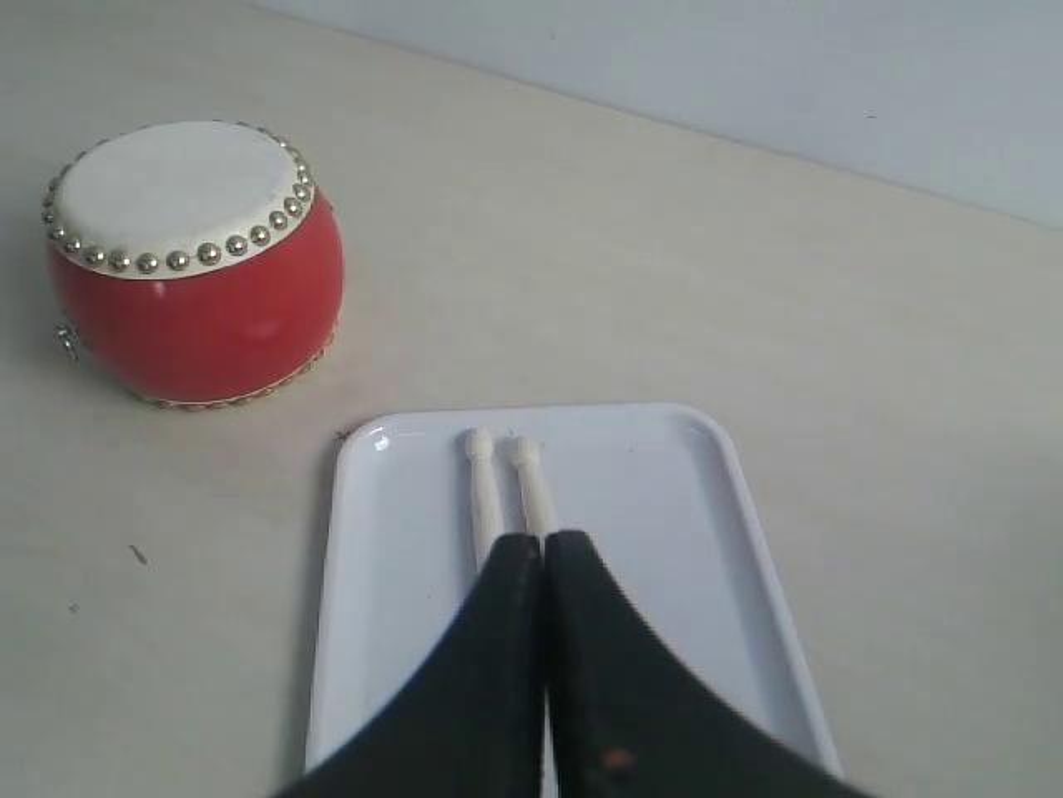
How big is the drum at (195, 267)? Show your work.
Real size ≈ 14.3 cm
Edge pixels: (177, 124), (213, 404)
Size in the image = √((213 − 177)² + (404 − 124)²) = 282 px
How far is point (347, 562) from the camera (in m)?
0.364
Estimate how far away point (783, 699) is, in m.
0.330
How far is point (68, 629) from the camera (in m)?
0.347
